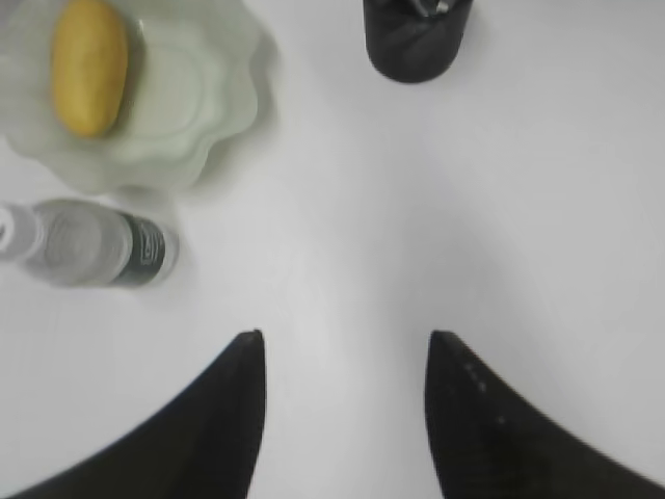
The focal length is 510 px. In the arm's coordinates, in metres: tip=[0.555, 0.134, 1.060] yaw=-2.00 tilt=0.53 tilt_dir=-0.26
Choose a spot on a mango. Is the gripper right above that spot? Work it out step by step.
Mango: pixel (89, 64)
Spot straight below the gripper: (371, 327)
Gap right in the picture ≈ -0.212 m
Gap up in the picture ≈ 0.197 m
Picture right, in the arm's axes = (cos(yaw), sin(yaw)) = (cos(-2.00), sin(-2.00)) = (-0.416, -0.909)
Picture up, in the arm's axes = (-sin(yaw), cos(yaw)) = (0.909, -0.416)
Move = gap right × picture right + gap up × picture up = -0.212 × (-0.416, -0.909) + 0.197 × (0.909, -0.416) = (0.267, 0.111) m
Target = tip + move = (0.555, 0.134) + (0.267, 0.111) = (0.822, 0.245) m
Length of the move = √(0.267² + 0.111²) = 0.289 m
Lined up (within 0.02 m)? 0.289 ≥ 0.02, so no
